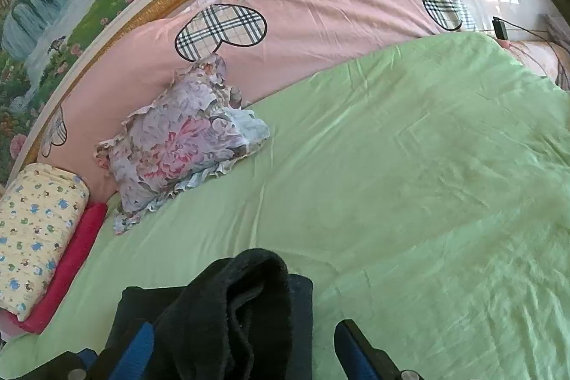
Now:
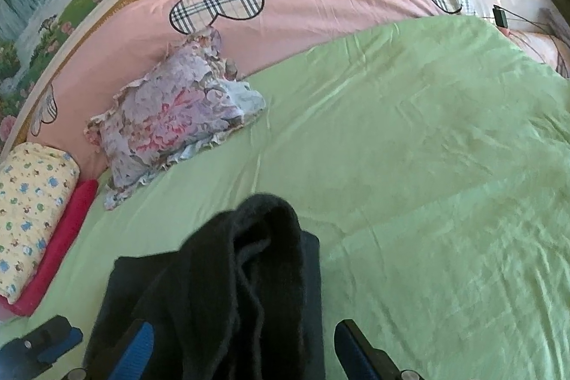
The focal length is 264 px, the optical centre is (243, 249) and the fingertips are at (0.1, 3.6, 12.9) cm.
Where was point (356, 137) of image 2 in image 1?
[354, 171]
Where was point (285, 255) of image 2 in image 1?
[275, 303]
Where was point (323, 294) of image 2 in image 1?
[314, 333]
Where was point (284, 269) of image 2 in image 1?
[274, 316]
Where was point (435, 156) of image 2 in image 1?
[430, 190]
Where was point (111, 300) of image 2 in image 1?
[119, 327]
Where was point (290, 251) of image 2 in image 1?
[279, 300]
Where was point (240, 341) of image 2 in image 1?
out of view
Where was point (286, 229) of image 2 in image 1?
[276, 280]
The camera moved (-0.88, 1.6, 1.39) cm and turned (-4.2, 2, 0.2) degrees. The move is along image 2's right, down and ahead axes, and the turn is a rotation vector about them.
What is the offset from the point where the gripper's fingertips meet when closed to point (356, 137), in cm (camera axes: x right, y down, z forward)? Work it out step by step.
Match in image 1: (354, 171)
Lens distortion: too large to triangulate
Estimated depth ≈ 26.0 cm
Right of the camera ≈ 12.7 cm
Down from the camera ≈ -12.7 cm
Offset = (right, down, depth) - fingertips = (12.7, -12.7, 26.0) - (0.1, 3.6, 12.9) = (12.6, -16.3, 13.1) cm
Would the fingertips close on that exact spot? no
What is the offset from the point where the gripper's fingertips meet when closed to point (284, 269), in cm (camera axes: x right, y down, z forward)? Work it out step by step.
Match in image 1: (274, 316)
Lens distortion: small
With the camera's turn undone = (274, 316) rotated by (4.2, -2, -0.2) degrees = (264, 295)
Shift in y = 295 - 269 = 26 px
Pixels from centre = 295 - 249 = 46 px
Depth = (focal length × move down - pixels from centre × move ahead) / shift = (264 × 1.6 - 46 × 1.39) / 26 = (422.4 - 63.94) / 26 = 358.46 / 26 = 13.8 cm
Right of the camera = (x - centre x) × depth / focal length = (284 - 243) × 13.8 / 264 = 2.1 cm
Down from the camera = (y - centre y) × depth / focal length = (269 - 249) × 13.8 / 264 = 1.0 cm
Offset = (right, down, depth) - fingertips = (2.1, 1.0, 13.8) - (0.1, 3.6, 12.9) = (2.0, -2.6, 0.9) cm
Would the fingertips close on that exact spot? no
